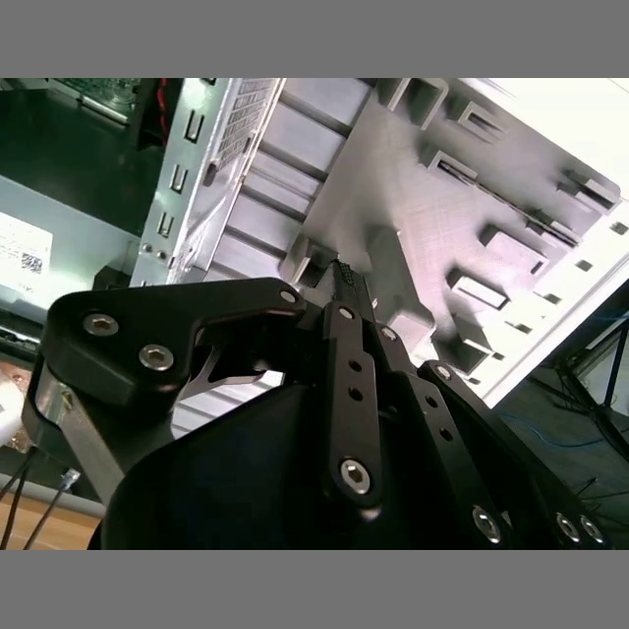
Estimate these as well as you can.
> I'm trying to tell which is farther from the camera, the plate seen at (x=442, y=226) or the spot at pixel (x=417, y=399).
the plate seen at (x=442, y=226)
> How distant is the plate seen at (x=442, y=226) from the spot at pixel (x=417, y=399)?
approx. 26.8cm
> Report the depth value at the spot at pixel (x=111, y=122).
approx. 29.2cm
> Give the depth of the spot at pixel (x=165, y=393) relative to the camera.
approx. 7.2cm
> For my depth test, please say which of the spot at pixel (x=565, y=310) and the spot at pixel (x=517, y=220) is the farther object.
the spot at pixel (x=565, y=310)
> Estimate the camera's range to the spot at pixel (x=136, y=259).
approx. 19.3cm
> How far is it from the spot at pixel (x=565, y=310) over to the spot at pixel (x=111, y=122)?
approx. 43.3cm
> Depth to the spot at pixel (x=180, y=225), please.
approx. 16.8cm
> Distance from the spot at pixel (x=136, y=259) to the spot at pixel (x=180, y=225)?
approx. 4.1cm
